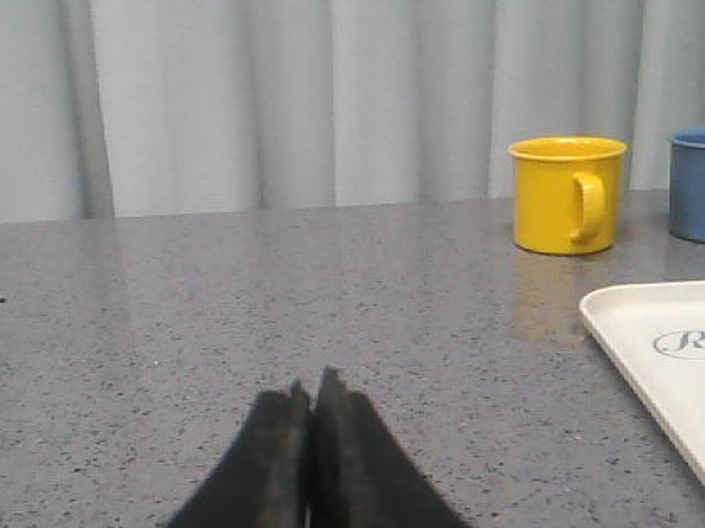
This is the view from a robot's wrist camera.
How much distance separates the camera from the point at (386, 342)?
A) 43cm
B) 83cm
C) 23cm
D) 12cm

A)

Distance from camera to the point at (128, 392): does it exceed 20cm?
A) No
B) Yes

B)

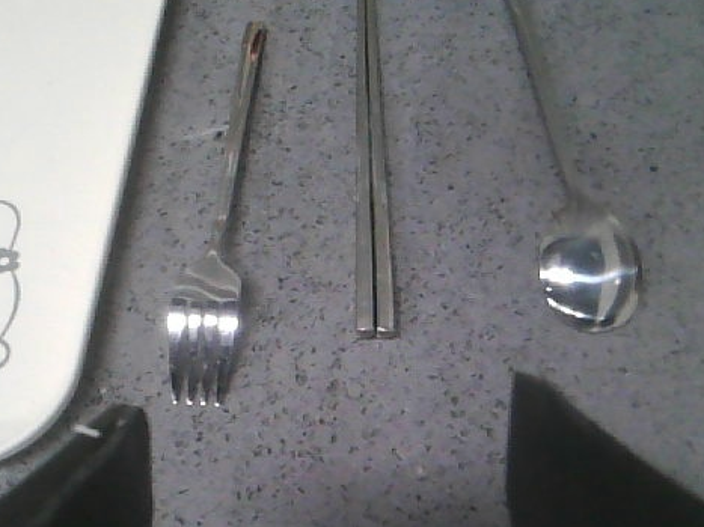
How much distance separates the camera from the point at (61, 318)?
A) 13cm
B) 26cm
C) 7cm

B)

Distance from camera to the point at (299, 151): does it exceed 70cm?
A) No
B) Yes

A)

